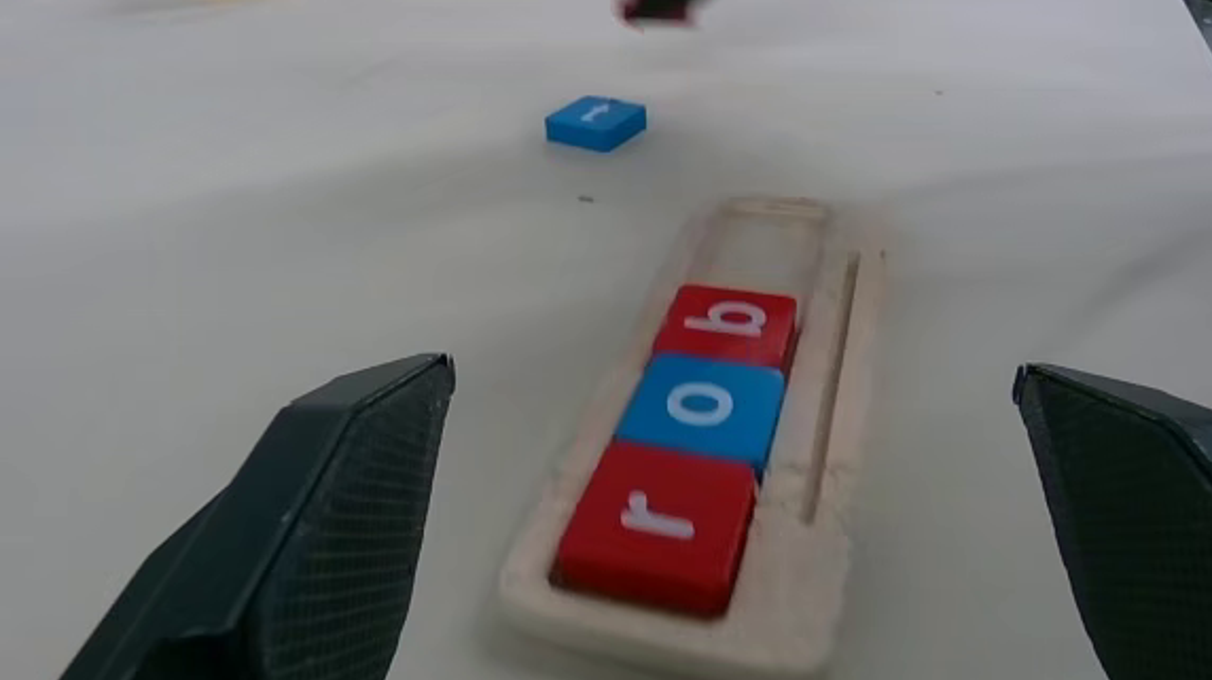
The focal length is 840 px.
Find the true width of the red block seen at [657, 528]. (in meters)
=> 0.032 meters
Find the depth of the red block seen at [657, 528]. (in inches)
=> 6.2 inches
